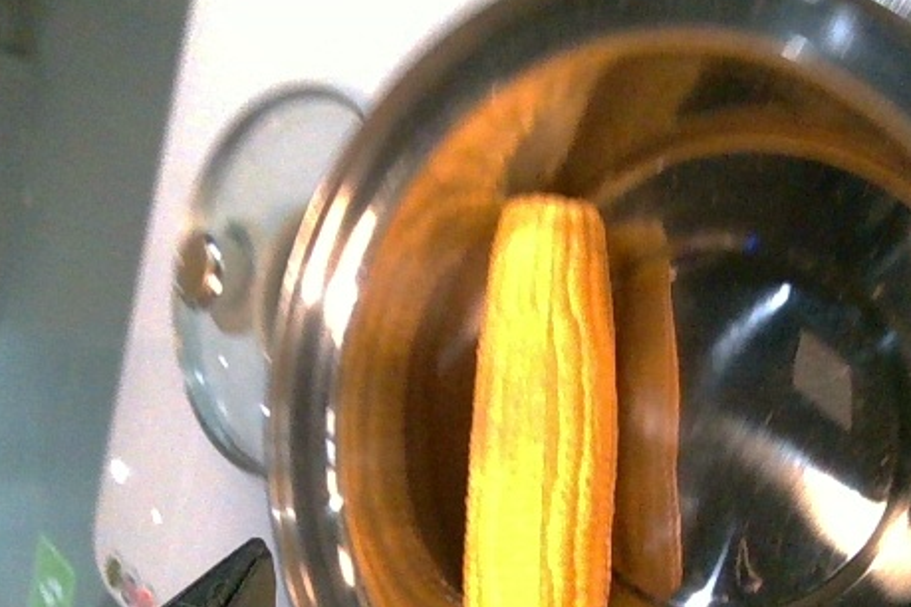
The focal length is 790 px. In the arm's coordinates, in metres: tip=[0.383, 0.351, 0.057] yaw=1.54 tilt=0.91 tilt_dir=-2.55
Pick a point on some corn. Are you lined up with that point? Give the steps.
Corn: pixel (544, 405)
Spot straight below the gripper: (901, 555)
Offset right in the image ~ -0.084 m
Offset up in the image ~ 0.042 m
Image right, in the arm's axes = (cos(yaw), sin(yaw)) = (cos(1.54), sin(1.54)) = (0.031, 1.000)
Image up, in the arm's axes = (-sin(yaw), cos(yaw)) = (-1.000, 0.031)
Move = offset right * image right + offset up * image up = -0.084 * (0.031, 1.000) + 0.042 * (-1.000, 0.031) = (-0.045, -0.083) m
Target = tip + move = (0.383, 0.351) + (-0.045, -0.083) = (0.338, 0.268) m
Distance to move = sqrt((-0.045)**2 + (-0.083)**2) = 0.094 m
Lined up (within 0.02 m)? 0.094 >= 0.02, so no
